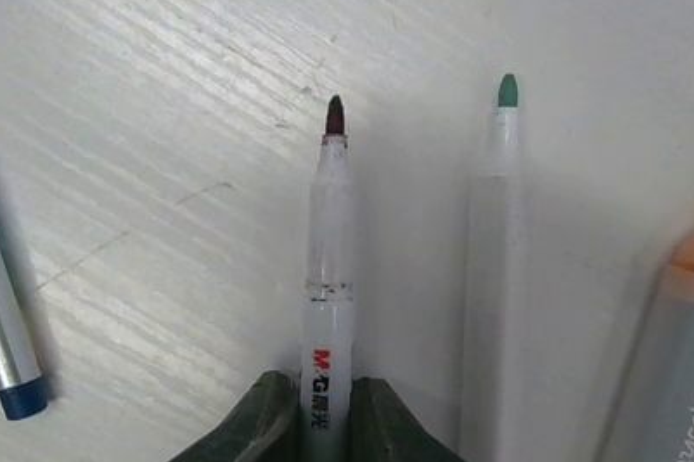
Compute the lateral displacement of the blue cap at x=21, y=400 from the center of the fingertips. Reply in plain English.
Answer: Looks like 6.4 cm to the left.
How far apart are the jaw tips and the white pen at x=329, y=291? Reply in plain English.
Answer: I estimate 2.7 cm.
